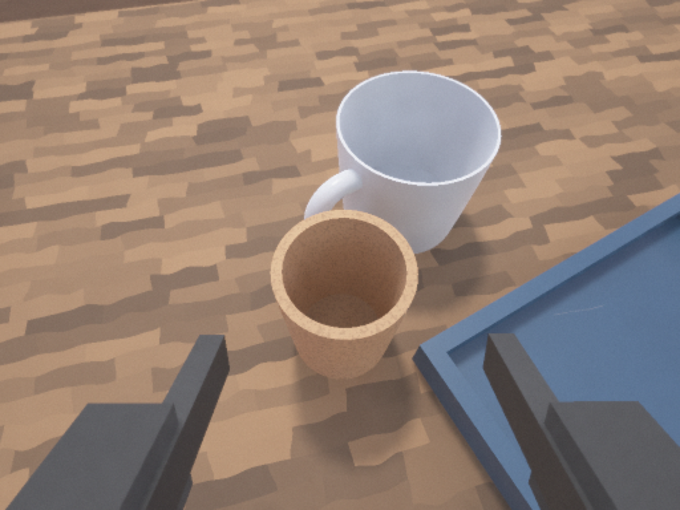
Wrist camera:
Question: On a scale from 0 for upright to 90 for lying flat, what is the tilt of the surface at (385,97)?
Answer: About 3 deg.

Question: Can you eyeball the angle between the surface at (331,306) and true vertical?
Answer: About 90 deg.

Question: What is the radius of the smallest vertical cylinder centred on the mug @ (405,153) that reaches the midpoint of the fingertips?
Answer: About 0.11 m.

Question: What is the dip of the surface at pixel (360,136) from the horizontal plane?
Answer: About 86 deg.

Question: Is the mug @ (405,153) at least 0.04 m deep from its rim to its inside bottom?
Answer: Yes.

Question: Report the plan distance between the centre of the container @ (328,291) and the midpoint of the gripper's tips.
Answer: About 0.03 m.

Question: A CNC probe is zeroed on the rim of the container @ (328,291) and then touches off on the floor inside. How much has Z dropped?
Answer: About 0.06 m.

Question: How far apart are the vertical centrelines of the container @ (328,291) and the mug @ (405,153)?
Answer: About 0.08 m.

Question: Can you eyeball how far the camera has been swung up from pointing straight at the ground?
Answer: About 31 deg.

